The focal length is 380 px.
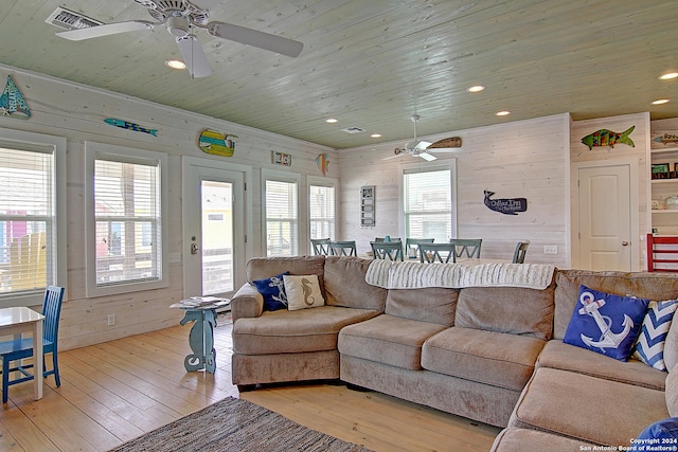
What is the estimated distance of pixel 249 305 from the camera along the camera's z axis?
3156 mm

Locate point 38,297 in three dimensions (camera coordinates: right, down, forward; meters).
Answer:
(-2.85, 0.68, 3.63)

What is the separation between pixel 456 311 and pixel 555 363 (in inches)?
36.1

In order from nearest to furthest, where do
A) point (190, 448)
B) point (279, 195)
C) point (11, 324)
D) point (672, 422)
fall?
point (672, 422) < point (190, 448) < point (11, 324) < point (279, 195)

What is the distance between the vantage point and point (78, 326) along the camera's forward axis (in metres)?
3.91

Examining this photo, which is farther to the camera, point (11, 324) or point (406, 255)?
point (406, 255)

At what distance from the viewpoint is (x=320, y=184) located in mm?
7016

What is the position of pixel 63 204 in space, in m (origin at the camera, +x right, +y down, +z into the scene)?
(-2.73, -0.21, 3.79)

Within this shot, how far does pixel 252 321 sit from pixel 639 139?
17.8 ft

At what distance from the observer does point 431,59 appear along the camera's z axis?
3385mm

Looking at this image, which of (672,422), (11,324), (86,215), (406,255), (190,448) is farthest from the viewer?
(406,255)

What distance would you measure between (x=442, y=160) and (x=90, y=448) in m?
5.58

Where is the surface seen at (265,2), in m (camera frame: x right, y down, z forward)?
(-0.48, -1.45, 2.49)

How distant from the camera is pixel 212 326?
10.6ft

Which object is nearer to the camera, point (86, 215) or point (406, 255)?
point (86, 215)

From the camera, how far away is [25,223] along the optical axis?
11.8 feet

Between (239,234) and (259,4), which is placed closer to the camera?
(259,4)

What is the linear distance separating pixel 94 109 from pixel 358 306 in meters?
3.44

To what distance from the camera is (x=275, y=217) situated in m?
6.16

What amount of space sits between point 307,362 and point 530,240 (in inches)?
155

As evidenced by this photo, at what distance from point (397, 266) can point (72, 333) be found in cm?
333

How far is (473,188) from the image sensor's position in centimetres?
590

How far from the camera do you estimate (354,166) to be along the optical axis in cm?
726
